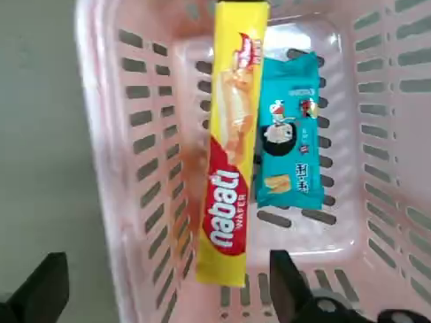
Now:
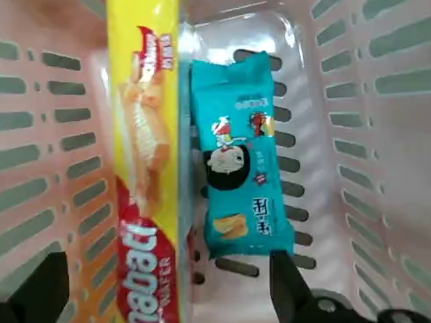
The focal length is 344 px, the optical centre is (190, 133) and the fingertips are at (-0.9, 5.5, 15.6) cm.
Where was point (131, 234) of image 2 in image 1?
[219, 177]
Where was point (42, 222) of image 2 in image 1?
[154, 165]
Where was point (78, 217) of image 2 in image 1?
[168, 166]
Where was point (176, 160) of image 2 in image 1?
[255, 127]
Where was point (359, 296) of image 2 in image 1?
[368, 244]
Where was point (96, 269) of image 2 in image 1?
[175, 206]
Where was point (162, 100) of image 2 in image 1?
[251, 85]
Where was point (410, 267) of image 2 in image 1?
[413, 216]
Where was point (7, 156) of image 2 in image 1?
[140, 116]
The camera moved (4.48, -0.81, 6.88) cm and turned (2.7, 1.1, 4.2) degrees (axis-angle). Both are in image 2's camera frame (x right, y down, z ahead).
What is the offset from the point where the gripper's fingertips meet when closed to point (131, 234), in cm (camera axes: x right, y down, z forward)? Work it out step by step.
Same point in image 1: (219, 177)
Lens distortion: small
With the camera's turn undone = (219, 177) rotated by (-2.7, -1.1, -4.2) degrees = (216, 191)
Parallax in x = 216 - 131 = 85 px
Pixels from centre = 216 - 190 = 26 px
Depth = (focal length × move right - pixels from centre × move ahead) / parallax = (344 × 4.48 - 26 × 6.88) / 85 = (1541.12 - 178.88) / 85 = 1362.24 / 85 = 16.0 cm
Right of the camera = (x - centre x) × depth / focal length = (131 - 190) × 16.0 / 344 = -2.7 cm
Down from the camera = (y - centre y) × depth / focal length = (234 - 133) × 16.0 / 344 = 4.7 cm
Offset = (right, down, depth) - fingertips = (-2.7, 4.7, 16.0) - (-0.9, 5.5, 15.6) = (-1.8, -0.8, 0.4) cm
Between the fingers? maybe
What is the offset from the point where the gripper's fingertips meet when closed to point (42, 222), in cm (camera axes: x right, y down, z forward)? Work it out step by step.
Same point in image 1: (154, 165)
Lens distortion: small
With the camera's turn undone = (154, 165) rotated by (-2.7, -1.1, -4.2) degrees = (150, 184)
Parallax in x = 150 - 42 = 108 px
Pixels from centre = 150 - 190 = -40 px
Depth = (focal length × move right - pixels from centre × move ahead) / parallax = (344 × 4.48 - (-40) × 6.88) / 108 = (1541.12 - (-275.2)) / 108 = 1816.32 / 108 = 16.8 cm
Right of the camera = (x - centre x) × depth / focal length = (42 - 190) × 16.8 / 344 = -7.2 cm
Down from the camera = (y - centre y) × depth / focal length = (222 - 133) × 16.8 / 344 = 4.3 cm
Offset = (right, down, depth) - fingertips = (-7.2, 4.3, 16.8) - (-0.9, 5.5, 15.6) = (-6.3, -1.2, 1.2) cm
Between the fingers? no
